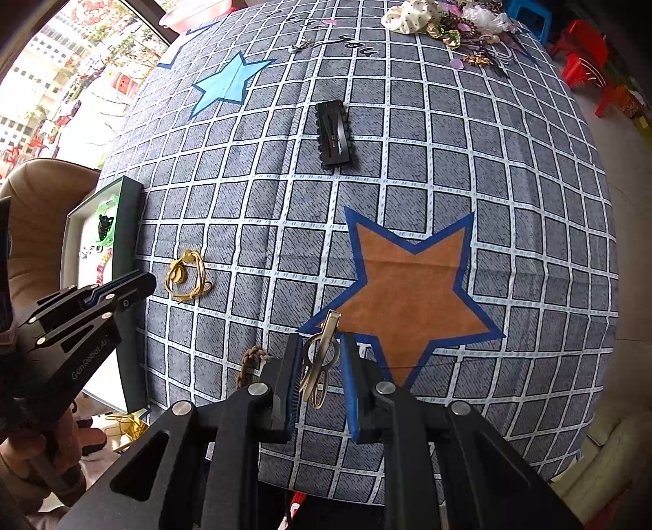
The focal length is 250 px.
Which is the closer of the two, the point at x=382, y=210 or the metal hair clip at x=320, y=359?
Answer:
It's the metal hair clip at x=320, y=359.
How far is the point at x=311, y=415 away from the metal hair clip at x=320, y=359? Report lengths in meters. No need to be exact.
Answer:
Approximately 0.10m.
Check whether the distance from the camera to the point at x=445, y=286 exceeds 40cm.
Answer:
no
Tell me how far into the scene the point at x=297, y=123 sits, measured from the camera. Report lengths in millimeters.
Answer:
I'd say 208mm.
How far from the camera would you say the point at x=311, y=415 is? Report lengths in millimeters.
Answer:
188mm or so.
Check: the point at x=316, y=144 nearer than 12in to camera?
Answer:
yes
